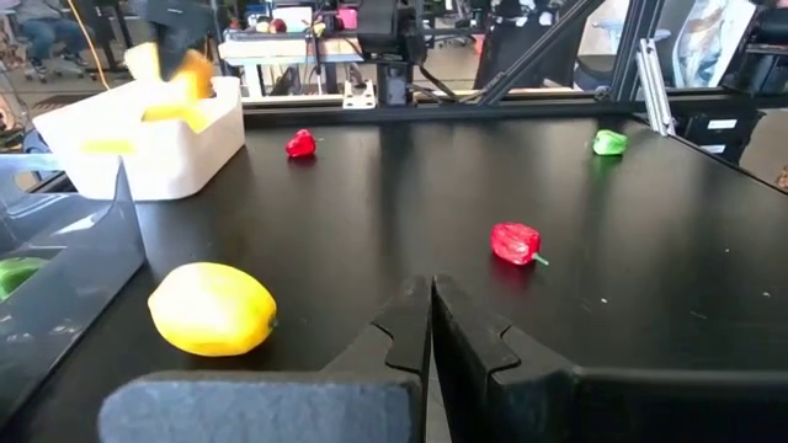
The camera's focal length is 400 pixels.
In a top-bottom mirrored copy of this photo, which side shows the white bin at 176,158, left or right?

left

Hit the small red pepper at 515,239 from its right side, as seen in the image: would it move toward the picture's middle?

yes

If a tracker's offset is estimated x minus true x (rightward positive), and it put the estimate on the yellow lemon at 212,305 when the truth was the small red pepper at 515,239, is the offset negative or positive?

negative

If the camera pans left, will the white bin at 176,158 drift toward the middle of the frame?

yes

